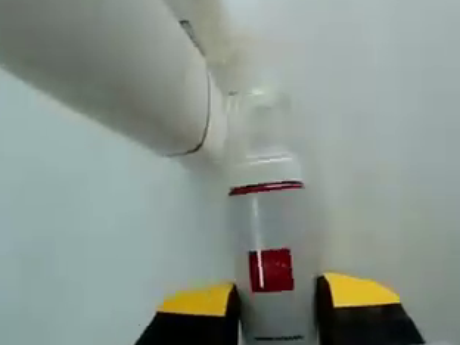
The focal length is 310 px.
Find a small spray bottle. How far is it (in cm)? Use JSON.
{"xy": [276, 254], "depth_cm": 10.1}
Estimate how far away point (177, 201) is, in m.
0.14
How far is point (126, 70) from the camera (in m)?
0.06
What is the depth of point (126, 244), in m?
0.14
